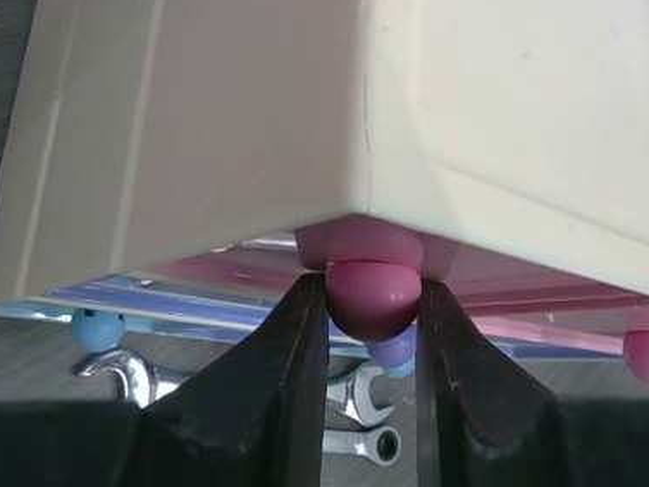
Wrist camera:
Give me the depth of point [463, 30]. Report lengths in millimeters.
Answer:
Roughly 98 millimeters
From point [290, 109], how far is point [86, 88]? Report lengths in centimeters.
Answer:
Roughly 11.8 centimeters
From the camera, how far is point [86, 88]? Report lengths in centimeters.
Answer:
Roughly 19.2 centimeters
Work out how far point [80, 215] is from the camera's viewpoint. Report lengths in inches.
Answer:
Roughly 6.8 inches
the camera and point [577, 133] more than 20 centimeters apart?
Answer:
No
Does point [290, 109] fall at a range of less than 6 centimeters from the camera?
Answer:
No
